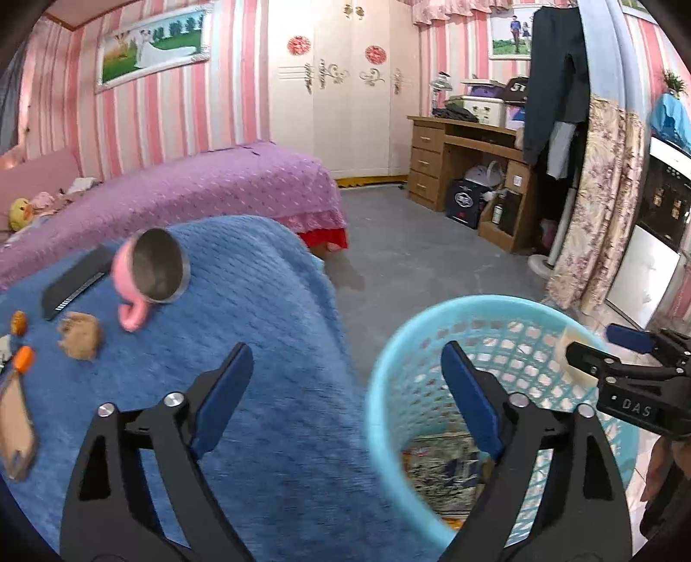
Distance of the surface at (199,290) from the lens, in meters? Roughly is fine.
~0.24 m
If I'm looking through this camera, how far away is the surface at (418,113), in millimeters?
~2402 mm
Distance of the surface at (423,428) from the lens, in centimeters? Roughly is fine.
~32 cm
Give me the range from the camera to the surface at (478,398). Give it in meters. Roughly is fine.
~0.07 m
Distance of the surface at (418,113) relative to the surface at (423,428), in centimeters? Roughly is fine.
~292 cm
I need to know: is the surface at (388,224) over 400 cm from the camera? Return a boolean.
false
